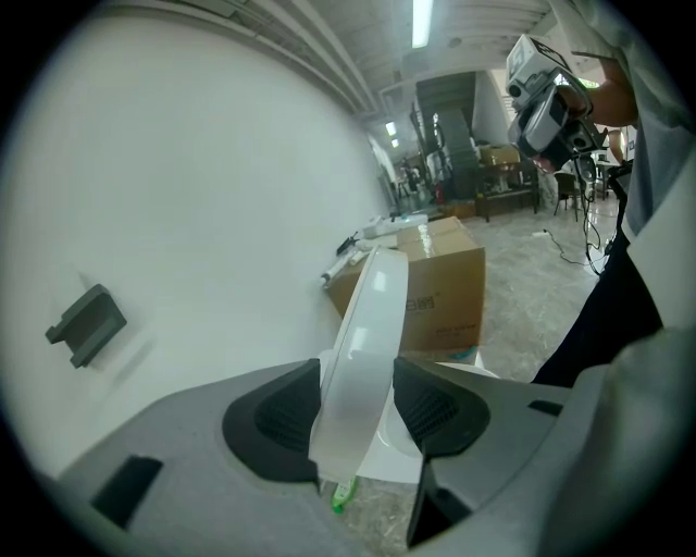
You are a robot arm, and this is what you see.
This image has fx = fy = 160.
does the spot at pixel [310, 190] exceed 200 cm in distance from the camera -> No.
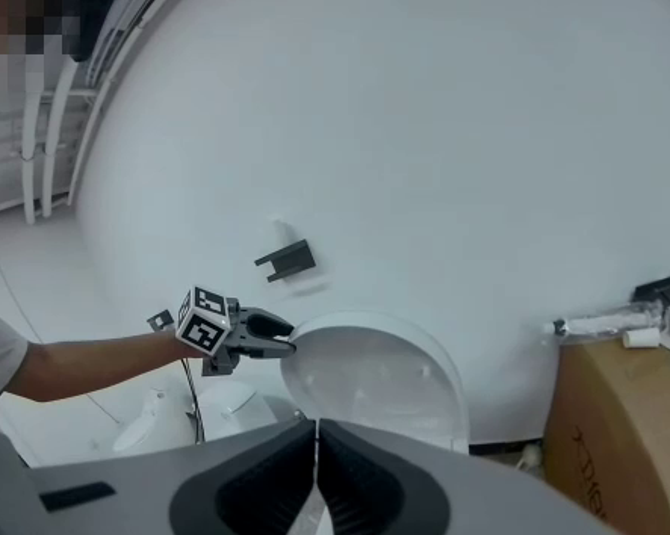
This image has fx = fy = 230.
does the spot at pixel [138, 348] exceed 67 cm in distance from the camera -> No.
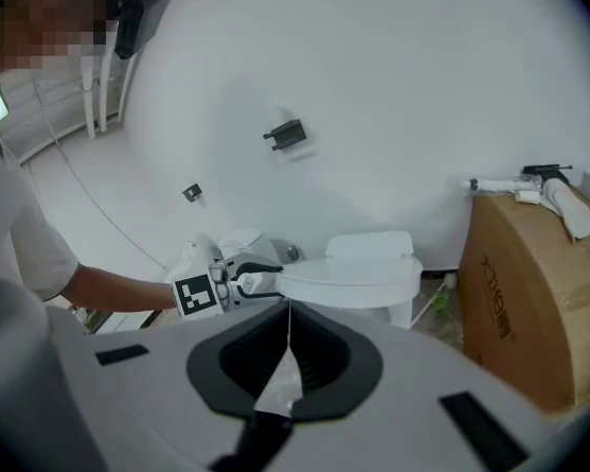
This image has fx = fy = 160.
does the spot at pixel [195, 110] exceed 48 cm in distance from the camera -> Yes.
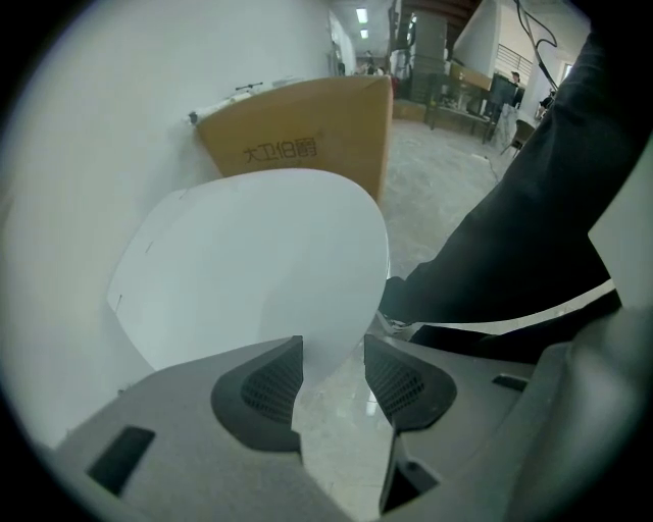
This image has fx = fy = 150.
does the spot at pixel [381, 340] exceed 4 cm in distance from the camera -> Yes.
